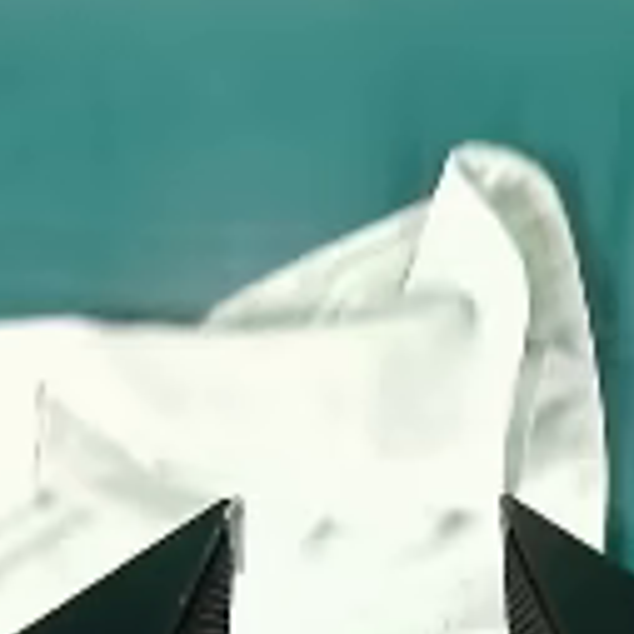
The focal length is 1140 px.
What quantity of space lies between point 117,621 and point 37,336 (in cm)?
28.9

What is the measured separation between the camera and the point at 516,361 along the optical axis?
36.0 centimetres

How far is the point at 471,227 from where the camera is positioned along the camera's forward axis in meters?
0.366

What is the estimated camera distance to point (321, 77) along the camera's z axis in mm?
403

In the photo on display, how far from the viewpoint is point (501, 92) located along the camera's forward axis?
0.387 metres

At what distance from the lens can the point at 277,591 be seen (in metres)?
0.371

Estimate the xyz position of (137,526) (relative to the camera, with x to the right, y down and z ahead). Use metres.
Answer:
(-0.061, 0.071, 0.384)

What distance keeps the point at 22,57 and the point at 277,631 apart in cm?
23.3

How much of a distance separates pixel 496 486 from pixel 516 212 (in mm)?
87

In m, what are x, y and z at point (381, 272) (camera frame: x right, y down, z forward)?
(0.021, -0.015, 0.375)

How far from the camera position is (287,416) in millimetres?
372

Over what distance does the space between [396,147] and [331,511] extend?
0.412 feet

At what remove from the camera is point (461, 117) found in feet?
1.277

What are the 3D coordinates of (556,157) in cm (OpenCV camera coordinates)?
(7.9, -5.3, 38.0)

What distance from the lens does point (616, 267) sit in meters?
0.372

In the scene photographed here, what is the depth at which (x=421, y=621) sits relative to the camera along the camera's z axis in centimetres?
36.1

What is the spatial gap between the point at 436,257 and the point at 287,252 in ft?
0.188

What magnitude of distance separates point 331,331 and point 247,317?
0.033m
